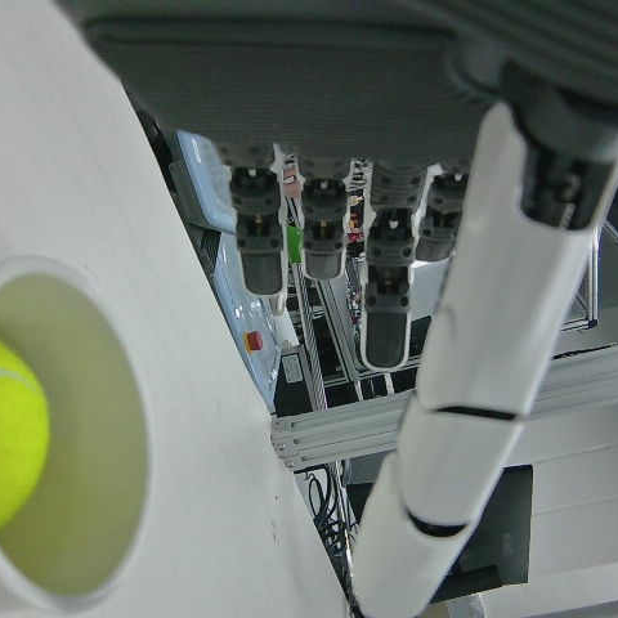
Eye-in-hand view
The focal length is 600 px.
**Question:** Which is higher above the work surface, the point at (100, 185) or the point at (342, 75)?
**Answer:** point at (342, 75)

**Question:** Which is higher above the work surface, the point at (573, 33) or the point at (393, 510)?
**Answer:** point at (573, 33)

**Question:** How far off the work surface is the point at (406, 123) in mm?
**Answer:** 190

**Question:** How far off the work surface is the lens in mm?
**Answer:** 183

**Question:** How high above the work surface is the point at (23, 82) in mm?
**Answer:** 0

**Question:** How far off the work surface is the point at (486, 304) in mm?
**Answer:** 194

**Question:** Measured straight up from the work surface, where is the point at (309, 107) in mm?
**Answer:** 177

